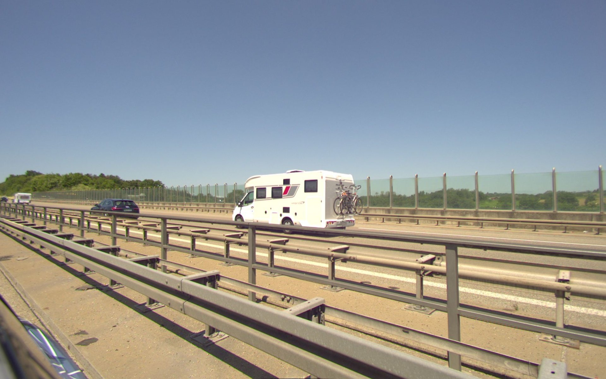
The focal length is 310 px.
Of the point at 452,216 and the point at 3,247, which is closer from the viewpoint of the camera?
the point at 3,247

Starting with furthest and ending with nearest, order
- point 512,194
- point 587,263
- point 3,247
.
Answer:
point 512,194
point 3,247
point 587,263

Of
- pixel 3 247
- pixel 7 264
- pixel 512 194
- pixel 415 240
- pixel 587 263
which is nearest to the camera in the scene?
pixel 7 264

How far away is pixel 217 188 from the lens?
40.6 m

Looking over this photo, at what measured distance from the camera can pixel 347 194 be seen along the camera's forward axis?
40.5 ft

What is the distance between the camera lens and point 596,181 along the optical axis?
16933mm

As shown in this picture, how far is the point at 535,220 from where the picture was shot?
1751 cm

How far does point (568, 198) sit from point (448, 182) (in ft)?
21.1

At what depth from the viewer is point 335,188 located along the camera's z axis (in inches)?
500

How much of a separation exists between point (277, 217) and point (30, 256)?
9.28 metres

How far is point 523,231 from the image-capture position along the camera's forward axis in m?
18.0

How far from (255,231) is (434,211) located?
1323 centimetres

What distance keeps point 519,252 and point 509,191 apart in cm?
1155

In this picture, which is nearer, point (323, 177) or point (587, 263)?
point (587, 263)

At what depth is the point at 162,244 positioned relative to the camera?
31.4 ft

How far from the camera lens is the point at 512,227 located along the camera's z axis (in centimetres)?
1913

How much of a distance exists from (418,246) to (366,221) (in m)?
1.98

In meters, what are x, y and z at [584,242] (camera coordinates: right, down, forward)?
(12.39, 2.26, 13.63)

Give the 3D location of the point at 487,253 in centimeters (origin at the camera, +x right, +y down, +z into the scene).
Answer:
(578, 192, 962)

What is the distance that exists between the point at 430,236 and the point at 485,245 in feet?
11.2

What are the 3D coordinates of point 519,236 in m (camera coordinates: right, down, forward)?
(11.25, 2.36, 16.06)

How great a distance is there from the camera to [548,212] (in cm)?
1811

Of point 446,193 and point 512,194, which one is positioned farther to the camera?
point 446,193
